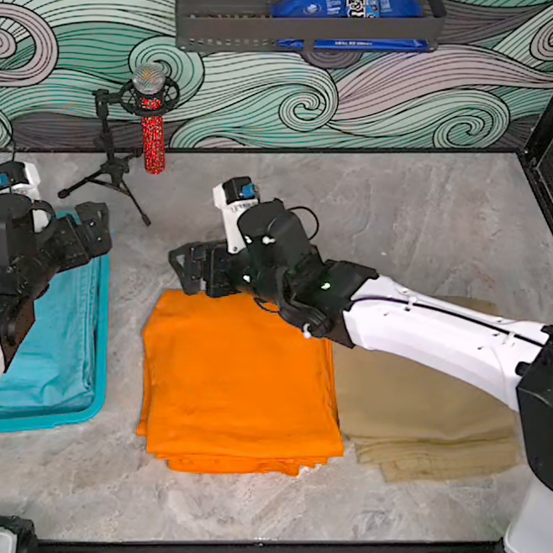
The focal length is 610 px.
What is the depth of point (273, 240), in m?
0.641
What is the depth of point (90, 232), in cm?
74.2
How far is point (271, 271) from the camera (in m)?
0.670
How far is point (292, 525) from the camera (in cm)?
79.7
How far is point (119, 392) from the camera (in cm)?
91.8
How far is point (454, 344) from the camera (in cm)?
52.5
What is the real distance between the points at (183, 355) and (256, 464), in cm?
18.8
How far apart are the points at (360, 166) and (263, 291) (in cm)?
59.3
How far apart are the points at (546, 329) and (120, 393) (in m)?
0.615
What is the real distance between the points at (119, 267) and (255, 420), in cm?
36.2
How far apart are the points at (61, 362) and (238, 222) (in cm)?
40.0
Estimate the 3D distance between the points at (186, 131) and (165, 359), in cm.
49.5
